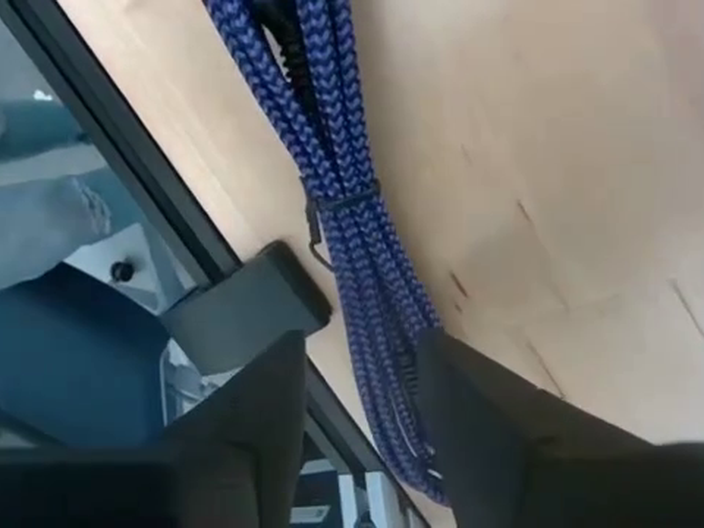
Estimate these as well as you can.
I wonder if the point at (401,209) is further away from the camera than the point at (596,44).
Yep
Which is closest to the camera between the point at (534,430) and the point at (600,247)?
point at (534,430)
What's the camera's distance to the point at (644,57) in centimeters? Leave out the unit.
8.0
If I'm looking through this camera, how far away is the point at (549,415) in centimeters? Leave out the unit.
6.8
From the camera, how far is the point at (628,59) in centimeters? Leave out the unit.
8.1
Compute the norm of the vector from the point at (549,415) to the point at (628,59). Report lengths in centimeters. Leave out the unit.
5.9
